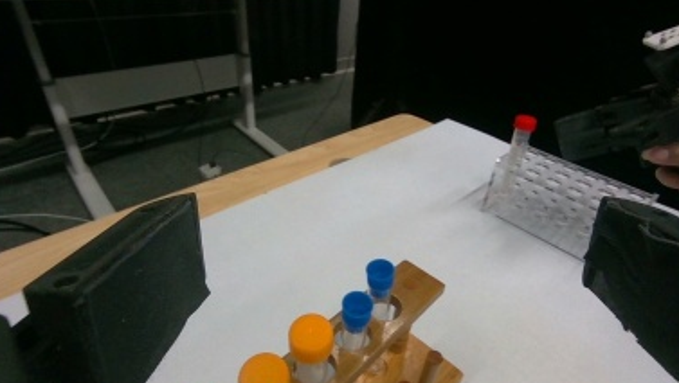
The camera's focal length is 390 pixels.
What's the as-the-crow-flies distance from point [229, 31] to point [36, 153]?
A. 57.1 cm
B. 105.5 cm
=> B. 105.5 cm
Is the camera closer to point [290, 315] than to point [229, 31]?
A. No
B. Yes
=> B. Yes
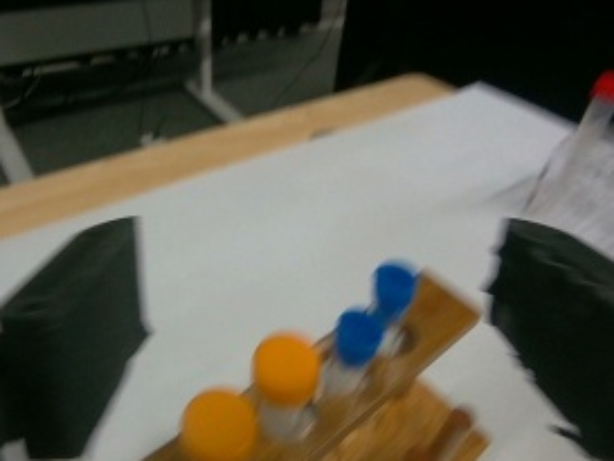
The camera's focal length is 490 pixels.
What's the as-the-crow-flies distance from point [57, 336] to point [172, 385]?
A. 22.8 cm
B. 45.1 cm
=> A. 22.8 cm
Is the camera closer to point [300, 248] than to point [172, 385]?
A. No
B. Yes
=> A. No
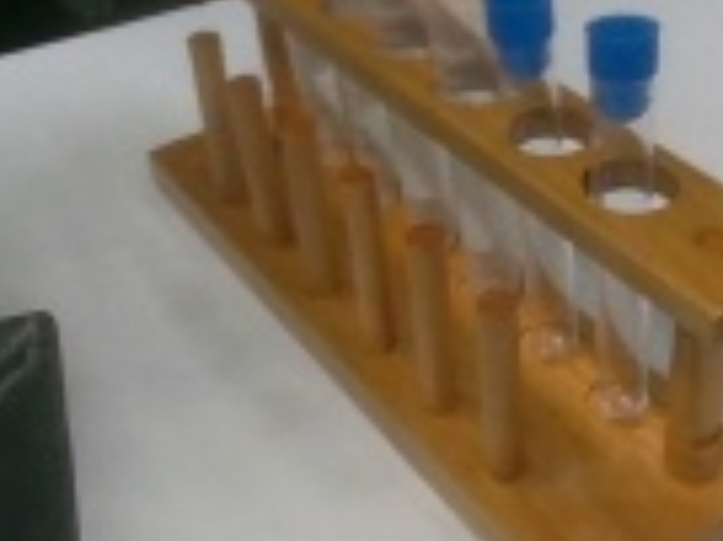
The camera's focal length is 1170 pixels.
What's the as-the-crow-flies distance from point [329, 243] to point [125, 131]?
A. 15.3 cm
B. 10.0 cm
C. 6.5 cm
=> A. 15.3 cm
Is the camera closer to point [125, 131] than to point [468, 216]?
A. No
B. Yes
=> A. No
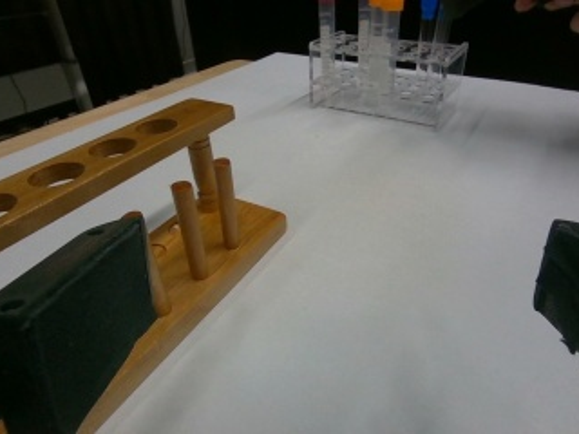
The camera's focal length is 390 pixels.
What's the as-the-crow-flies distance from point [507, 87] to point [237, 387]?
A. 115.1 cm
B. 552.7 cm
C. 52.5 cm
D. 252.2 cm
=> C. 52.5 cm
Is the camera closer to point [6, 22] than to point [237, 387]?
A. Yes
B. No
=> B. No
